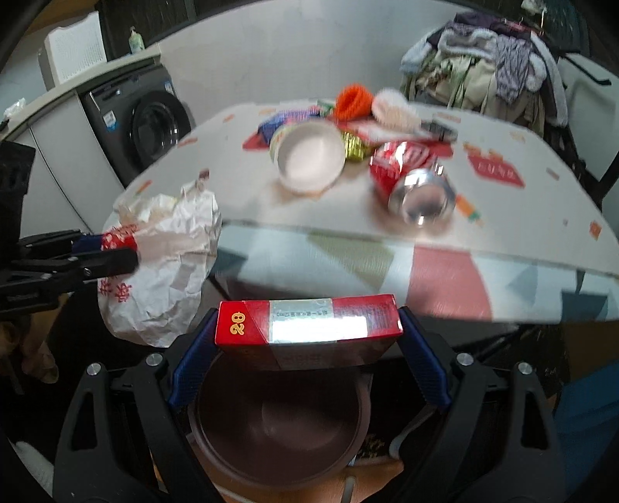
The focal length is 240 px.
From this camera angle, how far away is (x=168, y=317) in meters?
0.13

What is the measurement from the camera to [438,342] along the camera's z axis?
0.263 feet

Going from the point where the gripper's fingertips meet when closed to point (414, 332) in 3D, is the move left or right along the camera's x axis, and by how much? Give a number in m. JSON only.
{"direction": "right", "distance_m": 0.044}

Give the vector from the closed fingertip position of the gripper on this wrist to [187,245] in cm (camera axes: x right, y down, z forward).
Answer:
(-8.0, -3.8, 1.1)

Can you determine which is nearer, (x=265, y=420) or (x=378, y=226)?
(x=378, y=226)

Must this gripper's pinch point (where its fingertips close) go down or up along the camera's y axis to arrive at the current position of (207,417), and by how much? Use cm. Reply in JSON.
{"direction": "down", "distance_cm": 24.0}

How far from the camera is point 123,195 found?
1.278 feet

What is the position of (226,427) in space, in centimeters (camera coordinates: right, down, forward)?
(-15.3, 33.1, 32.6)

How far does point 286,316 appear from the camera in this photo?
0.10 meters

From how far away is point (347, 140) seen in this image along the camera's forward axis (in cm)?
29.7

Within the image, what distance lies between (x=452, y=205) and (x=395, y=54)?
1.19m

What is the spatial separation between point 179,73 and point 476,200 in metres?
1.50

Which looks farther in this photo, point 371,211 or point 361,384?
point 361,384

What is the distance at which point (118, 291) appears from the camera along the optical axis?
0.400 ft

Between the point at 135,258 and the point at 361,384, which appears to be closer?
the point at 135,258

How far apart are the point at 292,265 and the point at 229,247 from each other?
74 millimetres

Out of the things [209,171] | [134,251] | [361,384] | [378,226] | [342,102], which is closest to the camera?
[134,251]

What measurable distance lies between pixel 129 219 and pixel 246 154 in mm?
285

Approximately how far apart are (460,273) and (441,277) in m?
0.02

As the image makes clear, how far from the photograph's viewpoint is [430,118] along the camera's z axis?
0.41 meters

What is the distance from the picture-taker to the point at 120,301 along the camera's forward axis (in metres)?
0.12

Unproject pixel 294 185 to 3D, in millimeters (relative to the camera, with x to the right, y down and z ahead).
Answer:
(-17, -71, 269)

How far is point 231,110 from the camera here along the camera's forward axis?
0.64 metres

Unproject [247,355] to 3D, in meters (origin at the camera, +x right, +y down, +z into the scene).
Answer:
(-0.031, 0.053, 0.106)

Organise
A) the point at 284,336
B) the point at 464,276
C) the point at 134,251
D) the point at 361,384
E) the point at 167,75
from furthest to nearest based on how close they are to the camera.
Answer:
the point at 167,75
the point at 361,384
the point at 464,276
the point at 134,251
the point at 284,336

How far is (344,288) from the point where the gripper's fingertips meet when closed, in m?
0.07

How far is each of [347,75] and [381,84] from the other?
0.617 ft
